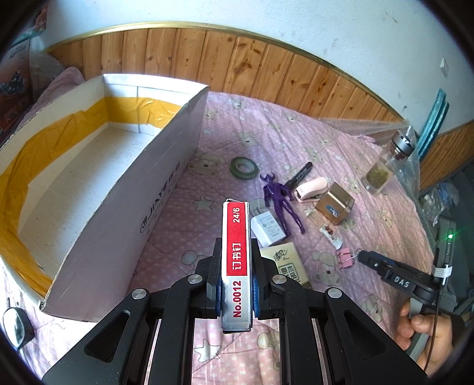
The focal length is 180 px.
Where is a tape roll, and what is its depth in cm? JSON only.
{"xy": [244, 169], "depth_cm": 31.1}
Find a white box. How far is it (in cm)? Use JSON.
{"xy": [89, 173], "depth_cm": 22.5}
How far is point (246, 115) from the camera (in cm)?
45.7
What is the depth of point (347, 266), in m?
0.236
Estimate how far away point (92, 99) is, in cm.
22.4
